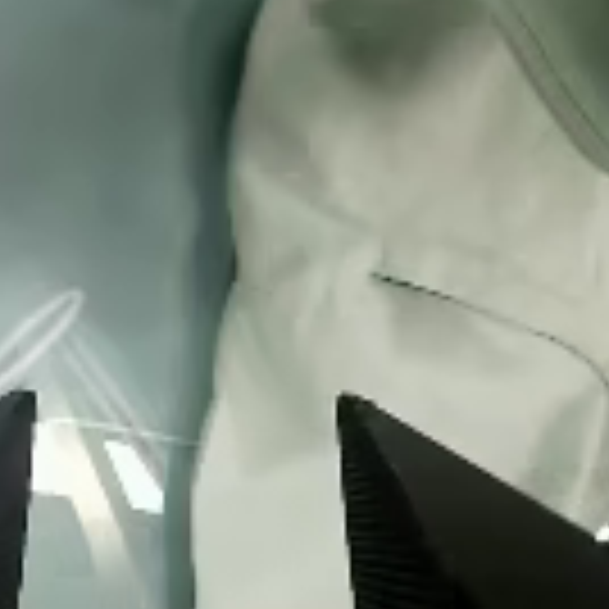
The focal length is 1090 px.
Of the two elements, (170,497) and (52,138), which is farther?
(170,497)

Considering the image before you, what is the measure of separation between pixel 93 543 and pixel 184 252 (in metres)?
0.08

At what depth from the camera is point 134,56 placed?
0.623ft

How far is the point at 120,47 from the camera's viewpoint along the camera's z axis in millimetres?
187

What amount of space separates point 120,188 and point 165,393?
5.5cm

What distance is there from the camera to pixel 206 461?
0.841 ft

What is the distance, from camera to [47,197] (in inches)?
7.69

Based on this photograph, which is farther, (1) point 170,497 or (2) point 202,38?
(1) point 170,497

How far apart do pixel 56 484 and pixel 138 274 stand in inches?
2.08

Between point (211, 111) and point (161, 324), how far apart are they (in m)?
0.05

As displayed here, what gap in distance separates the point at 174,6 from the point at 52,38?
2.3cm

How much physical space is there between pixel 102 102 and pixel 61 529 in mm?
103

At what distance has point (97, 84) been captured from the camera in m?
0.19

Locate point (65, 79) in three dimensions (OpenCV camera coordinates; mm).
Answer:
(-41, -39, 184)

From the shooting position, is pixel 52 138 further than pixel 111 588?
No

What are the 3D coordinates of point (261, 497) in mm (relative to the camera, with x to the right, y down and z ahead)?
(-11, 48, 276)

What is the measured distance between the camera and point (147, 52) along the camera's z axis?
0.626 feet

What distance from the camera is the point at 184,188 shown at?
212 millimetres

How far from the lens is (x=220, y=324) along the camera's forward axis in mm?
238

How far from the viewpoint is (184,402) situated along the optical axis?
24.4cm

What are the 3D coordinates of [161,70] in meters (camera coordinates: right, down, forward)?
(-0.026, -0.042, 0.195)
